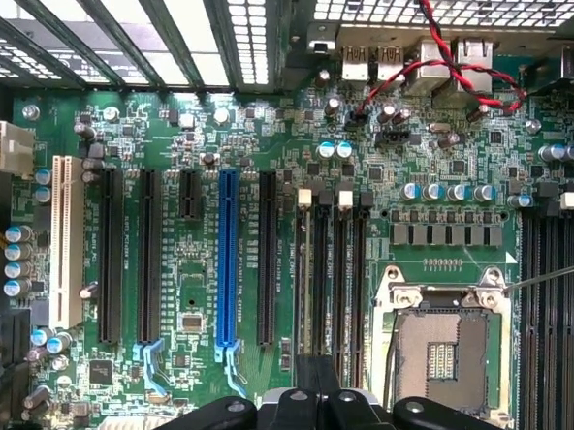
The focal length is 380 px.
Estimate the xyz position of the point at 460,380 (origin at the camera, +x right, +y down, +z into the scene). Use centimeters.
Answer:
(9.4, 9.0, 20.6)

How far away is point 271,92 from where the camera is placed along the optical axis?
0.206 metres

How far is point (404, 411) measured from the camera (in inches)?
3.47

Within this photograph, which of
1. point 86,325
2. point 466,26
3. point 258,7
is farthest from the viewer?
point 86,325

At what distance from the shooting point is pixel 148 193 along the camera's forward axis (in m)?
0.194

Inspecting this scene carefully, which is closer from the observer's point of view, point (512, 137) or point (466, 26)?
point (466, 26)

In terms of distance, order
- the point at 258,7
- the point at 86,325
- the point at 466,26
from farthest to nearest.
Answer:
the point at 86,325, the point at 466,26, the point at 258,7

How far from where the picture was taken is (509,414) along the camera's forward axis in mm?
207

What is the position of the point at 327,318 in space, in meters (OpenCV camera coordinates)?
(0.022, 0.056, 0.204)

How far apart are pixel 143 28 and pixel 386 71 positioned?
4.53 inches

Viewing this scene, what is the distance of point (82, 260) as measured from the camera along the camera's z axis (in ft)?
0.649

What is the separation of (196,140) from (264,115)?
3.9 centimetres

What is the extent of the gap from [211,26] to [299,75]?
0.262 ft

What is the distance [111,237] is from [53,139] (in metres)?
0.062

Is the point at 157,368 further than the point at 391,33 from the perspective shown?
Yes

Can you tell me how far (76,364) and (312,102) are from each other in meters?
0.190

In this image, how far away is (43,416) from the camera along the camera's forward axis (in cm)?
19.8

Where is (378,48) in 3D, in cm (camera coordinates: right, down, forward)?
(4.6, -8.3, 19.1)

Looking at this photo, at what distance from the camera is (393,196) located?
8.20 inches

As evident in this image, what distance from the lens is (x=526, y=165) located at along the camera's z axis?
0.211 m

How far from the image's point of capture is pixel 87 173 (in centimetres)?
19.1

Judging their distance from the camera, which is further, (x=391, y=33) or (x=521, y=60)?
(x=521, y=60)

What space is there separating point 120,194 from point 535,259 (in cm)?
22.6
